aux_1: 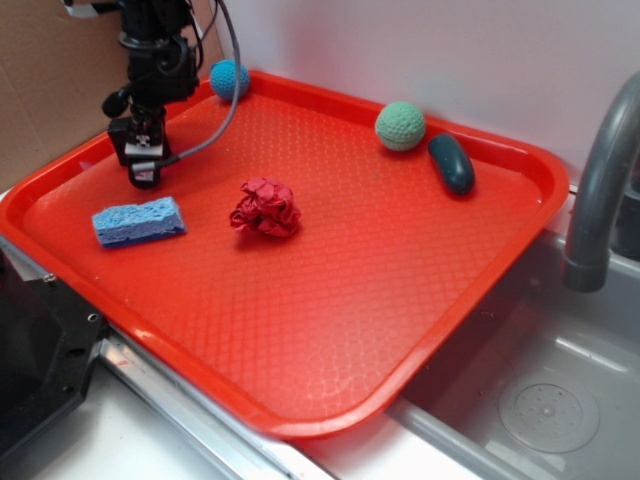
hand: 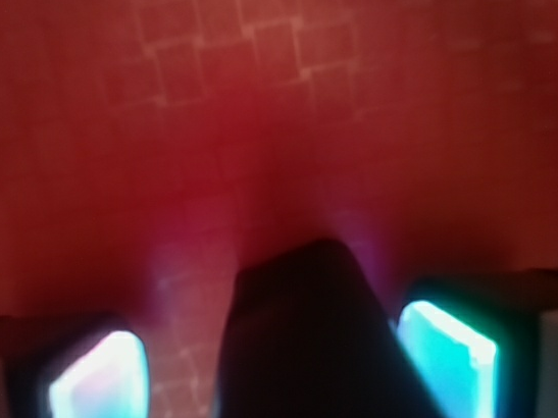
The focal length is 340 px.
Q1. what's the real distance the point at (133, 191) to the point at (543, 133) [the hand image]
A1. 8.9 centimetres

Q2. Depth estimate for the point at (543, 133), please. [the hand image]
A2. 7.1 centimetres

